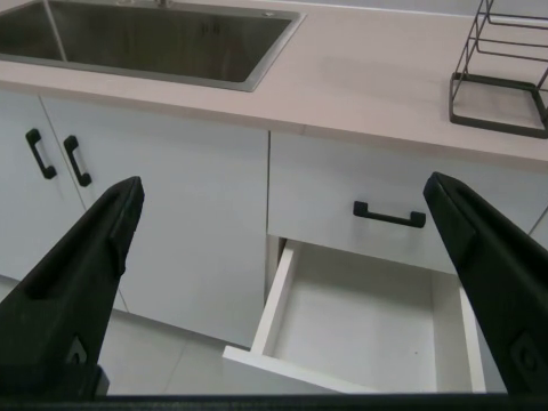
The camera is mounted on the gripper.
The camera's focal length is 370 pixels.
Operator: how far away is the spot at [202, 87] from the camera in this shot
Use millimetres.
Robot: 568
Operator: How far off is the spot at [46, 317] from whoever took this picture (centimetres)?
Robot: 7.3
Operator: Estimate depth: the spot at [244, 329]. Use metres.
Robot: 0.883
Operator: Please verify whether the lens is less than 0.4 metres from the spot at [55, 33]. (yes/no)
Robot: no
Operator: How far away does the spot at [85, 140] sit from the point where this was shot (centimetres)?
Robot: 62.7
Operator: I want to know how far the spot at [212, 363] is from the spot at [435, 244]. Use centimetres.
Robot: 67.9
